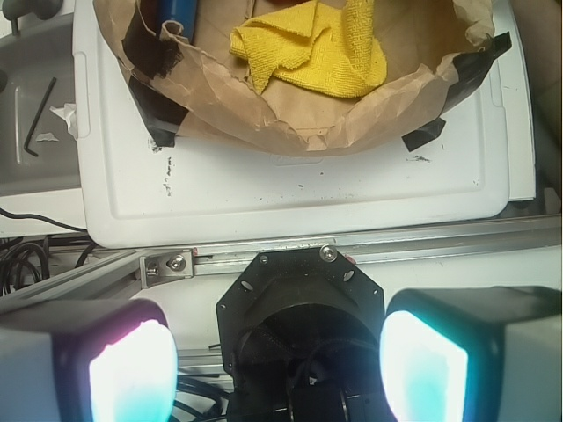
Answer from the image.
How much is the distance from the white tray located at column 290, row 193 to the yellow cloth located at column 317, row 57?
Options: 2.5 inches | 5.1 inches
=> 5.1 inches
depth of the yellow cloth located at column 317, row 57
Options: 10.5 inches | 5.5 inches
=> 10.5 inches
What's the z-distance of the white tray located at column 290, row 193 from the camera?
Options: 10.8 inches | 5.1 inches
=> 10.8 inches
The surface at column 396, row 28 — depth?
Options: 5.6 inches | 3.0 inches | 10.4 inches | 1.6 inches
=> 10.4 inches
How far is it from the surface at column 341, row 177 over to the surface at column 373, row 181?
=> 1.2 inches
